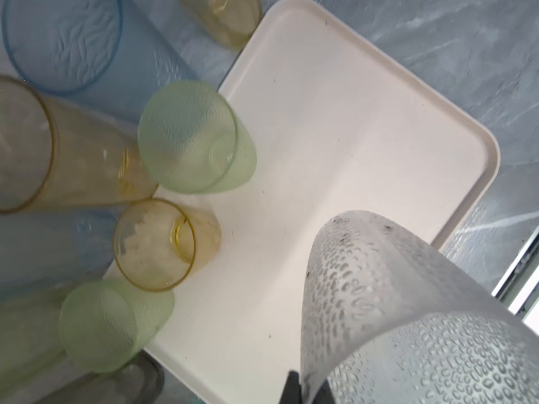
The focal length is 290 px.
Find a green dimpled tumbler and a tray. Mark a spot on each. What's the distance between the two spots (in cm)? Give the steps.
Green dimpled tumbler: at (196, 147), depth ≈ 21.5 cm
Tray: at (361, 138), depth ≈ 29.2 cm
Difference across the image ≈ 14.1 cm
Depth difference = 29.2 - 21.5 = 7.7 cm
Distance = √(difference across the image² + depth difference²) = √(14.1² + 7.7²) = 16.1 cm
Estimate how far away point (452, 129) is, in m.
0.282
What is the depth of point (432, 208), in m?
0.288
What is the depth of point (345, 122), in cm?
29.3
